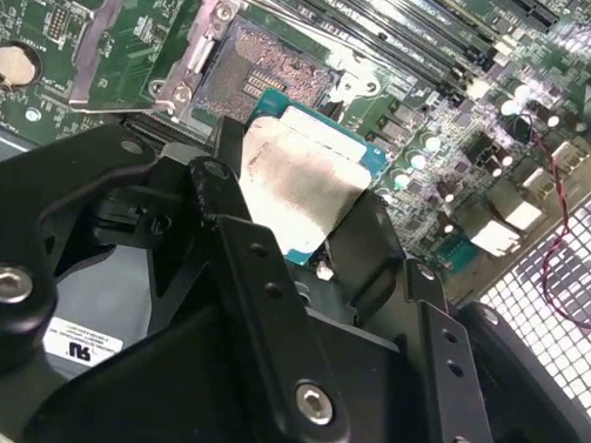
[INFO] camera-to-spot at (x=581, y=55) distance: 23.7 cm
[INFO] nearer the camera, the spot at (x=526, y=233) or the spot at (x=358, y=183): the spot at (x=358, y=183)
[INFO] depth separation the spot at (x=121, y=142) to the spot at (x=281, y=119): 3.6 cm
[INFO] camera range to the spot at (x=502, y=266): 27.2 cm
[INFO] d(the spot at (x=358, y=183), the spot at (x=502, y=266)): 15.8 cm
